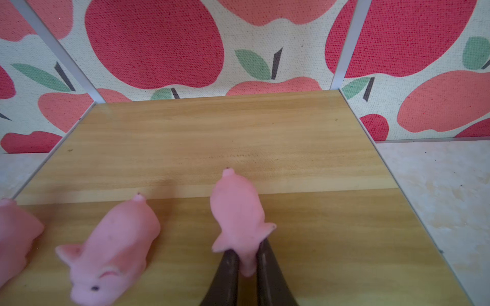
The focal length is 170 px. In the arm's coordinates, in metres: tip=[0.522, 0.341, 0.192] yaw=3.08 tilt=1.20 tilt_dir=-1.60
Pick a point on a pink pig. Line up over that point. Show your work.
Pink pig: at (106, 263)
Going straight down, the gripper lands at: (245, 243)
Offset right in the picture ~ -0.064 m
Offset up in the picture ~ -0.010 m
Picture right, in the arm's axes = (cos(yaw), sin(yaw)) = (cos(3.08), sin(3.08)) = (-0.998, 0.062)
Picture up, in the arm's axes = (-sin(yaw), cos(yaw)) = (-0.062, -0.998)
Move = offset right * picture right + offset up * picture up = -0.064 * (-0.998, 0.062) + (-0.010) * (-0.062, -0.998) = (0.064, 0.006) m
Target = tip + move = (0.522, 0.341) + (0.064, 0.006) = (0.586, 0.347) m
Length of the move = sqrt(0.064**2 + 0.006**2) = 0.064 m
Lined up before the move (within 0.02 m)? 0.064 >= 0.02, so no
